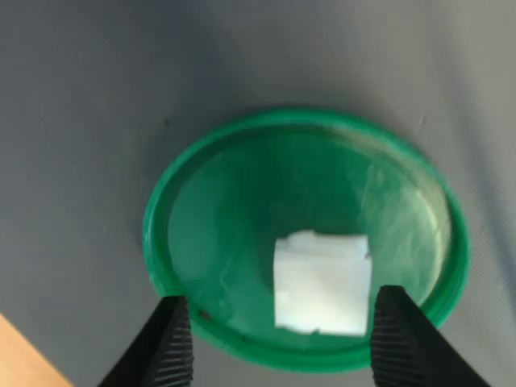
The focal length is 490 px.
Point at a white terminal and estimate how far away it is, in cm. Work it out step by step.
Location: (322, 283)
Edge pixels: (273, 280), (370, 285)
Apparent size = √((370 − 273)² + (285 − 280)²) = 97 px
Physical size ≈ 2.8 cm
Depth = focal length × physical size / apparent size = 490 × 2.8 / 97 = 14.1 cm
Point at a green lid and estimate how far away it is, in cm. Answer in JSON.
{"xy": [201, 235], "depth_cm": 14.4}
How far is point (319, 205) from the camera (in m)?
0.134
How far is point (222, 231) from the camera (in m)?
0.143
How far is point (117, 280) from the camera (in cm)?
15.7
